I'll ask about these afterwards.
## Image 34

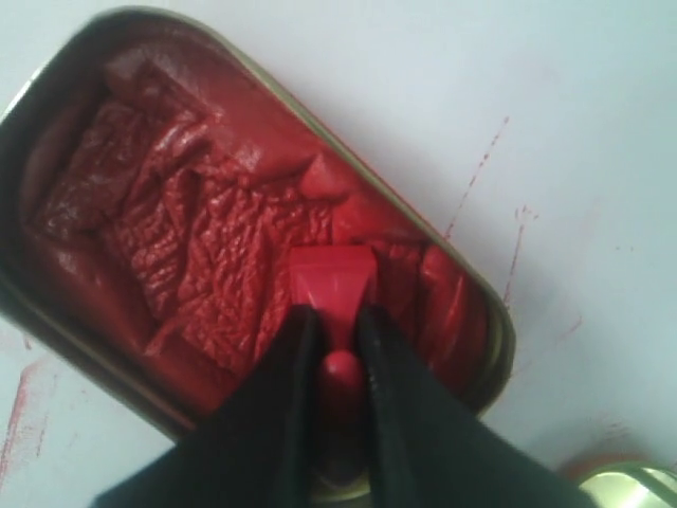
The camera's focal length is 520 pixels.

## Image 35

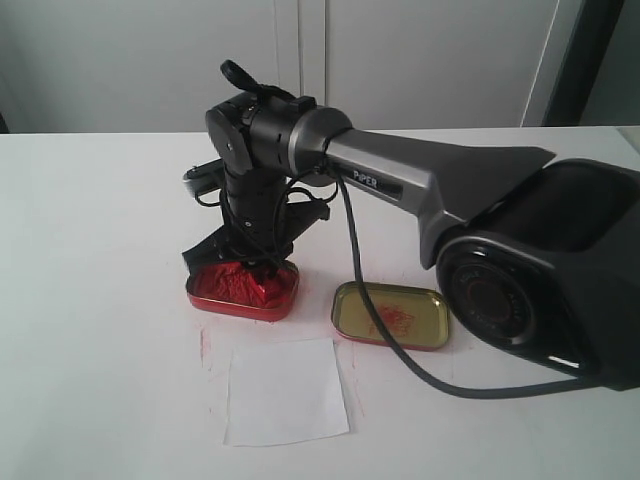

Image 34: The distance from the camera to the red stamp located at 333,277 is 4.6in.
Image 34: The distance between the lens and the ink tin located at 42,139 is 4.9in.
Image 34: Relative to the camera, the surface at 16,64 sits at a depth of 5.1in.
